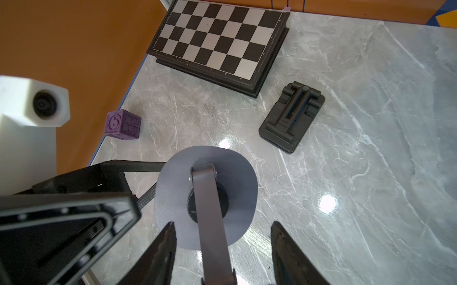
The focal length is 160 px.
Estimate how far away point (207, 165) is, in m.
0.122
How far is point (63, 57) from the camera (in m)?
0.387
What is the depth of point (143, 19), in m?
0.489
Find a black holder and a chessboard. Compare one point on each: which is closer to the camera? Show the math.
Black holder: at (286, 124), depth ≈ 26.8 cm
Chessboard: at (218, 42), depth ≈ 34.8 cm
Compare the depths: 26.8 < 34.8
Answer: black holder
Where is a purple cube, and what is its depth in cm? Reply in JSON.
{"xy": [122, 123], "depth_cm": 37.9}
